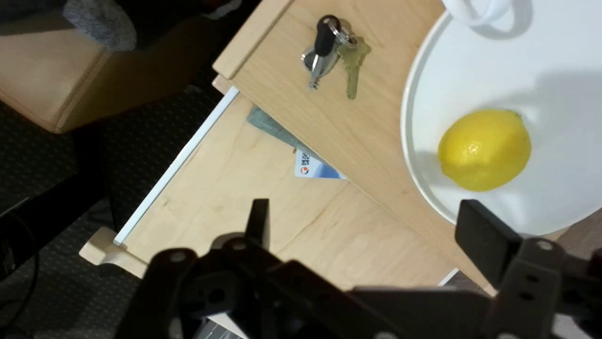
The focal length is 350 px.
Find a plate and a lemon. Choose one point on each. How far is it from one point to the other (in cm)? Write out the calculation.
Plate: pixel (519, 65), depth ≈ 31.4 cm
Lemon: pixel (483, 153), depth ≈ 28.8 cm
Offset in the image plane ≈ 9.4 cm
Depth offset = 31.4 - 28.8 = 2.6 cm
Total distance = √(offset in the image plane² + depth offset²) = √(9.4² + 2.6²) = 9.8 cm
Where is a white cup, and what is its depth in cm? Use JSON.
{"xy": [481, 18], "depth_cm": 29.4}
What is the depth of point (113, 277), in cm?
113.7
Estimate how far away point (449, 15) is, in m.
0.286
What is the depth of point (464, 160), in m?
0.292
